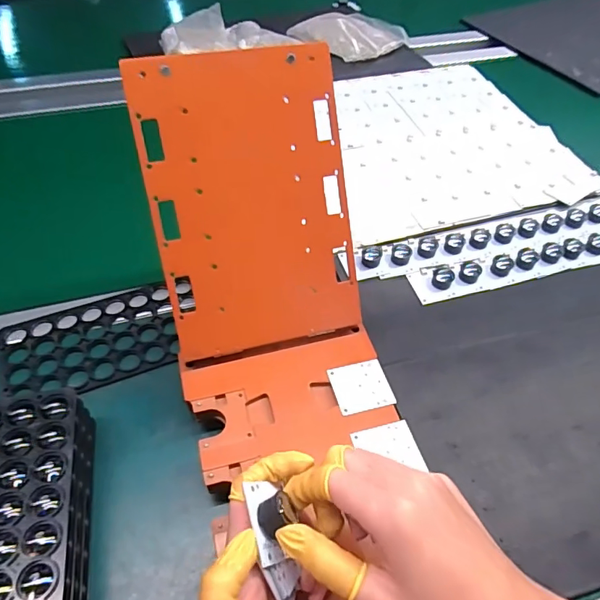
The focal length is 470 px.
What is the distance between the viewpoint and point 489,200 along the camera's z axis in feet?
1.976

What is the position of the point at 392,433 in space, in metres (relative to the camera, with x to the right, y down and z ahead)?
(0.073, 0.105, 0.369)

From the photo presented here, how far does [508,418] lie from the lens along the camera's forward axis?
412mm

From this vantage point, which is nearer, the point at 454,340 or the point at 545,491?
the point at 545,491

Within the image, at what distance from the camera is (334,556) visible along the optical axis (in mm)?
237

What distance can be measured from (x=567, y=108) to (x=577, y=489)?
28.92 inches

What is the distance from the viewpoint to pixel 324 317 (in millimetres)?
415

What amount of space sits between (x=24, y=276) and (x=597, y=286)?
0.975 meters

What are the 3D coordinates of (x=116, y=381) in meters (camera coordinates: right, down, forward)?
(-0.167, 0.075, 0.426)

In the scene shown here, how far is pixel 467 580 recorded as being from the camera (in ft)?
0.717

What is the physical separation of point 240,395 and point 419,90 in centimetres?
61.8

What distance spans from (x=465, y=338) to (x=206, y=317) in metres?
0.253

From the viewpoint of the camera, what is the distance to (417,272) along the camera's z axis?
1.706ft

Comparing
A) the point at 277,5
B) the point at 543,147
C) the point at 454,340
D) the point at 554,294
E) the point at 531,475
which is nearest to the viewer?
the point at 531,475

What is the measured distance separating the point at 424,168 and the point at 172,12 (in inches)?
35.98

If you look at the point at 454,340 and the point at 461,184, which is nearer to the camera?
the point at 454,340

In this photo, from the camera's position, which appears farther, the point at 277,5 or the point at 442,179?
the point at 277,5

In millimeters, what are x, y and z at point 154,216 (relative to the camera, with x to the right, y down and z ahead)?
(-113, -65, 366)

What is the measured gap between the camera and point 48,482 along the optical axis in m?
0.317

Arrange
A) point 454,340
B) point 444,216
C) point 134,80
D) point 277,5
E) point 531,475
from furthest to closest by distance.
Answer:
point 277,5 → point 444,216 → point 454,340 → point 531,475 → point 134,80

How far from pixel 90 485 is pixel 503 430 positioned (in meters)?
0.344

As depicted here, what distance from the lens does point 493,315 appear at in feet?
1.597

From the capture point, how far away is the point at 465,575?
0.220 m
